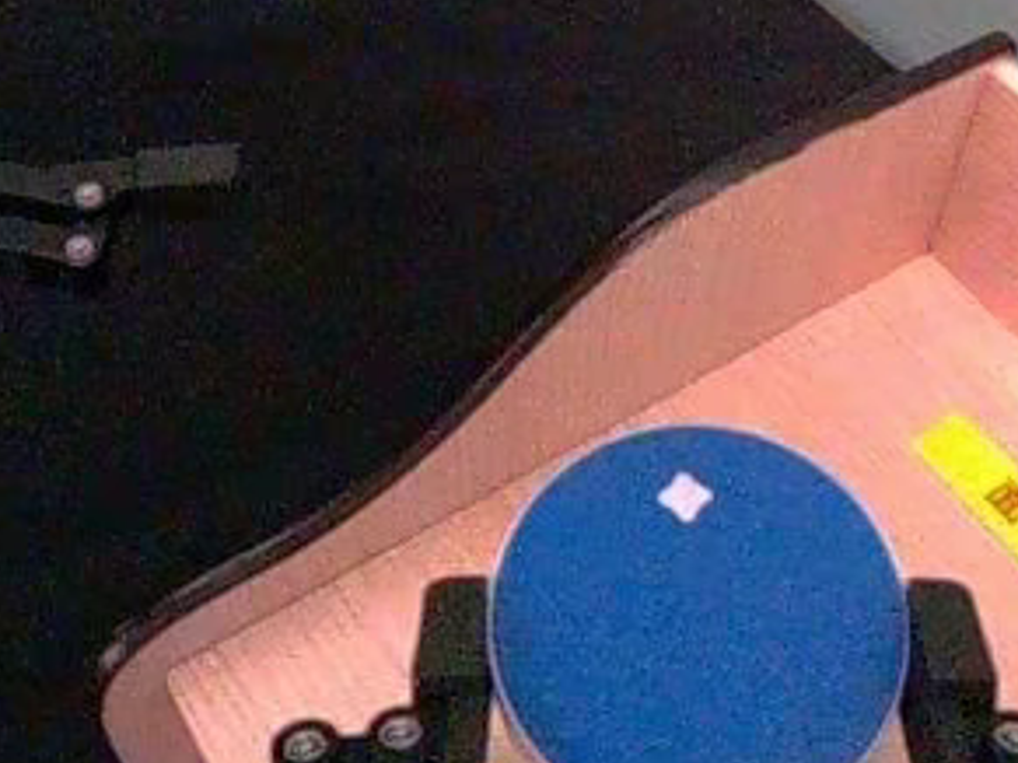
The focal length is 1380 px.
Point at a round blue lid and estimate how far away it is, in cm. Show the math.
Pixel: (697, 645)
Edge pixels: (495, 630), (904, 630)
Span in the image = 904 - 495 = 409 px
Actual span ≈ 4.6 cm
Distance = focal length * actual span / span in the image = 1380 * 4.6 / 409 = 15.5 cm
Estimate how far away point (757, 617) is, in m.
0.154
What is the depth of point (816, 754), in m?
0.148
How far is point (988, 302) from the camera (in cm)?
28.6
